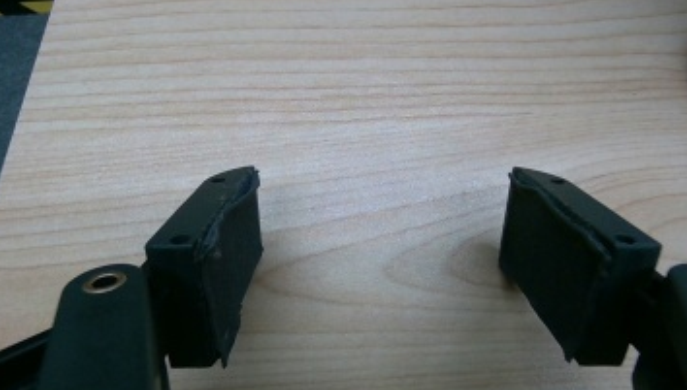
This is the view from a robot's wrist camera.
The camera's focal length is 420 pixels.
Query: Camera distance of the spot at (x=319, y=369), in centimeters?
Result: 9.3 cm.
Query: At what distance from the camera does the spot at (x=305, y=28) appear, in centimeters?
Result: 14.3 cm.
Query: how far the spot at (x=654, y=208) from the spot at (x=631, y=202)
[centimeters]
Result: 0.6 cm.
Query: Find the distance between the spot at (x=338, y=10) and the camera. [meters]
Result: 0.147 m.
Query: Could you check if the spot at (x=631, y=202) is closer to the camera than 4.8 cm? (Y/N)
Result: N.
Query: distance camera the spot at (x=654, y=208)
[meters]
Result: 0.110 m.
